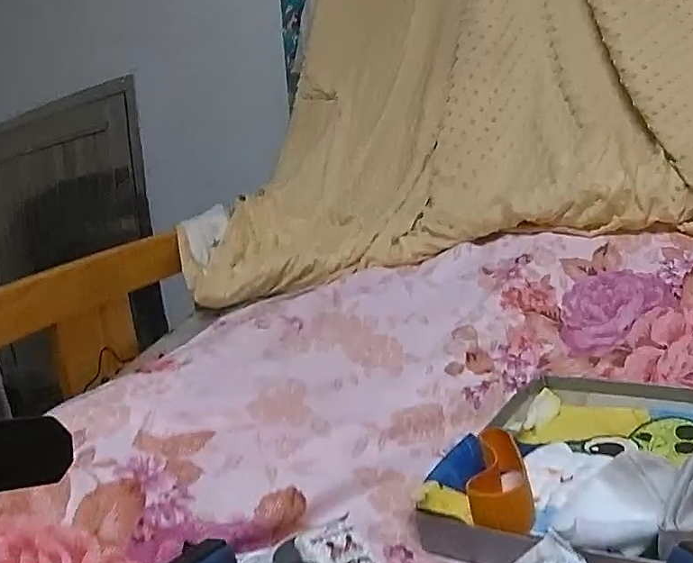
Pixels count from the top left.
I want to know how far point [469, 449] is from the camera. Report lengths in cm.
52
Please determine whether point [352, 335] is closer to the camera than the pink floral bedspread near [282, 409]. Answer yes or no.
no
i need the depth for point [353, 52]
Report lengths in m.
1.20
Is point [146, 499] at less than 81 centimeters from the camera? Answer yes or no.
yes
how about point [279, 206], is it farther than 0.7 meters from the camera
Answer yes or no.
yes
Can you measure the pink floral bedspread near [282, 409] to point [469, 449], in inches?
6
